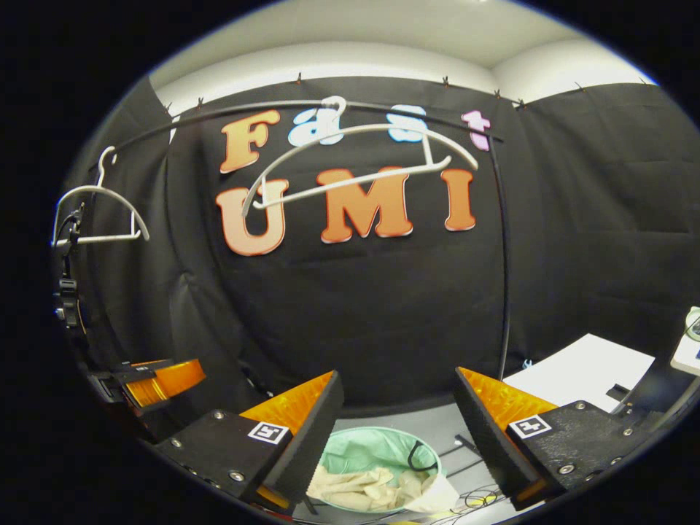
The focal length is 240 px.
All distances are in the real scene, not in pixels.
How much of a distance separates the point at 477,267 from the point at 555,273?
56.5 cm

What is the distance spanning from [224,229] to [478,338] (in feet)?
4.499

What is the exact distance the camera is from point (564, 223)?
2.818ft

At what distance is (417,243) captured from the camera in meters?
0.989

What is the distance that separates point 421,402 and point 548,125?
202.8 cm

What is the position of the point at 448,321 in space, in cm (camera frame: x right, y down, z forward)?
(46.8, 32.4, 101.6)

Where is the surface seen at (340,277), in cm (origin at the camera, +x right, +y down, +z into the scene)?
(-4.3, 7.1, 98.3)

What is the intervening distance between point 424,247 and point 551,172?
0.968 m

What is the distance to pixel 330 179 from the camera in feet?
3.101

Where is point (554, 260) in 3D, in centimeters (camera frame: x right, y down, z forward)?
(116.4, -2.1, 96.2)

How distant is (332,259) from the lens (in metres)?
0.979

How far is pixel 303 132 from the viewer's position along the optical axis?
2.875ft

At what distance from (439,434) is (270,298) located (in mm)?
1113

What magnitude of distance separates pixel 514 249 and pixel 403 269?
677 mm

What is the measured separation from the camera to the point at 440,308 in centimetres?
100.8

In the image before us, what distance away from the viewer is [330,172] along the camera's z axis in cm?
93.6

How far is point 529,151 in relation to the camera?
977 mm

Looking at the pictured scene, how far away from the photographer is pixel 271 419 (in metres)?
0.088
